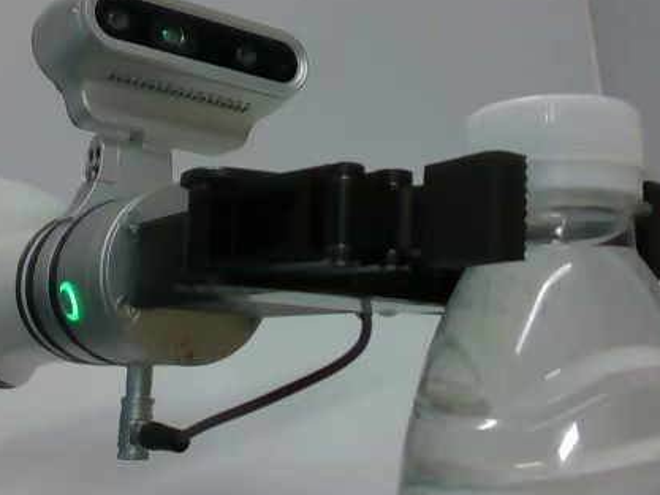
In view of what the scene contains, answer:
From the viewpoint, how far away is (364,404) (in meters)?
0.600

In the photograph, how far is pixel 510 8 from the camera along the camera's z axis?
819 mm

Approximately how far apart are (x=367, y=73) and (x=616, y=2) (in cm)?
20.8

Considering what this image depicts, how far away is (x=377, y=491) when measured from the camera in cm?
50.6

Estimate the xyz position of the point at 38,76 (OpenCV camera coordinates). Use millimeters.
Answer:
(-229, -135, 749)

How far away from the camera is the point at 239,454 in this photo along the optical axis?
0.576m

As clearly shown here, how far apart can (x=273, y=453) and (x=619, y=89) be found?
0.459 meters

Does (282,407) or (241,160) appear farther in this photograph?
(241,160)

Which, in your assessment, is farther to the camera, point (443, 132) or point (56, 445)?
point (443, 132)

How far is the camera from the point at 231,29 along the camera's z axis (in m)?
0.312

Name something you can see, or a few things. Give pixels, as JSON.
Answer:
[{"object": "bottle", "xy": [564, 438]}]

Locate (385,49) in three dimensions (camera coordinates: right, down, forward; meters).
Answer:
(0.047, -0.167, 0.805)

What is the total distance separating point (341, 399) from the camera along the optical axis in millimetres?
614

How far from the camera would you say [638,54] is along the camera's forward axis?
779 millimetres

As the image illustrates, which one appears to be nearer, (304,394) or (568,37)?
(304,394)

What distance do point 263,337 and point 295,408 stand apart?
132 millimetres

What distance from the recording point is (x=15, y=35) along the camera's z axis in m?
0.736

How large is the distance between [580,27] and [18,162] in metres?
0.488
